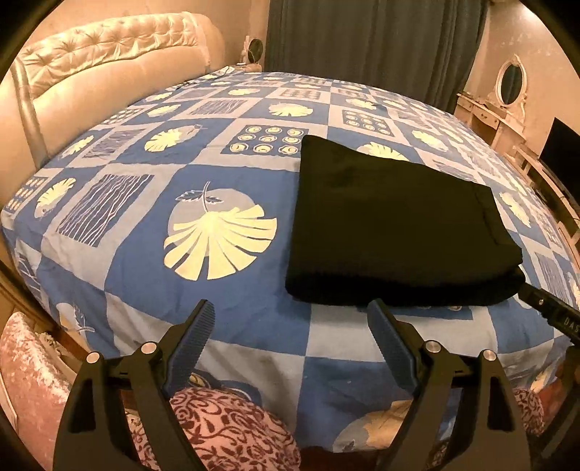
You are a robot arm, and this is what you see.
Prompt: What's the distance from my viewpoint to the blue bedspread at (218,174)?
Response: Roughly 11.3 inches.

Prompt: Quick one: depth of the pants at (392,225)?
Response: Roughly 7.5 inches.

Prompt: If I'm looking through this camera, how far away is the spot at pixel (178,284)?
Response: Roughly 6.8 inches.

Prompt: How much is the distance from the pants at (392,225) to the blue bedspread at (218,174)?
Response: Roughly 9.2 inches.

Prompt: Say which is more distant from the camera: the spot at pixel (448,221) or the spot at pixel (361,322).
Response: The spot at pixel (448,221).

